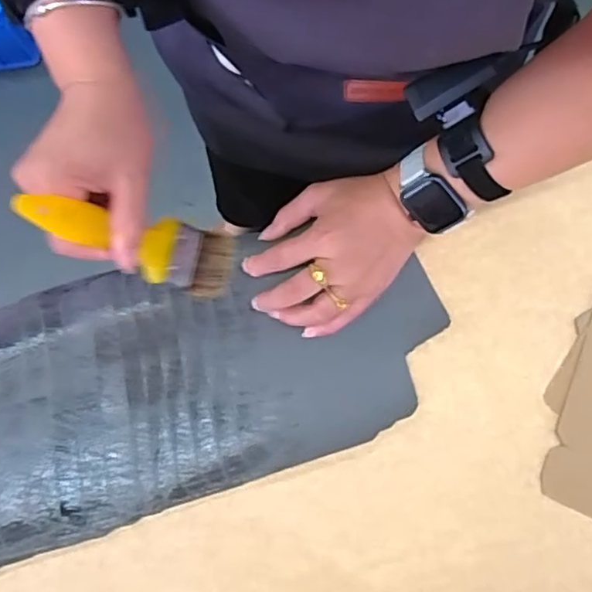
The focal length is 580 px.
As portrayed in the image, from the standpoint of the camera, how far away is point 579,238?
1.573 ft

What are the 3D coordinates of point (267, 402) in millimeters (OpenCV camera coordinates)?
(-18, 72, 470)

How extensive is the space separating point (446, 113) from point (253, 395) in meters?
0.257

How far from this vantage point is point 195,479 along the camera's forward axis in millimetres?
458

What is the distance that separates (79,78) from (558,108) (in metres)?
0.306

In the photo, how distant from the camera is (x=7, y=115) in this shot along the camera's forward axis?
1920 millimetres

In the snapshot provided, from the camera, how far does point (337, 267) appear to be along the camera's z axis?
435 millimetres

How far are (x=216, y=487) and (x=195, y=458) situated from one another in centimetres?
2.5

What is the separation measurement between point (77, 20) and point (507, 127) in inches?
11.33

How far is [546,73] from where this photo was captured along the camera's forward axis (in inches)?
13.36

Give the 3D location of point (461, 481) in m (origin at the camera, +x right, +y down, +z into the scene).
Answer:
(0.124, 0.128, 0.455)

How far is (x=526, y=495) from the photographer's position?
45.3 centimetres

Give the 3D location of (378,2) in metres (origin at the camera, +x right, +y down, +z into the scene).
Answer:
(0.035, -0.127, 0.229)

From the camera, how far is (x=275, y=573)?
455mm

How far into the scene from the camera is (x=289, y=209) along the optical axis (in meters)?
0.469

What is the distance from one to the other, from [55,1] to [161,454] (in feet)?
1.031

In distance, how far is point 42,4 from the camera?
1.155 ft

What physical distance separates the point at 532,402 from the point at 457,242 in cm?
13.6
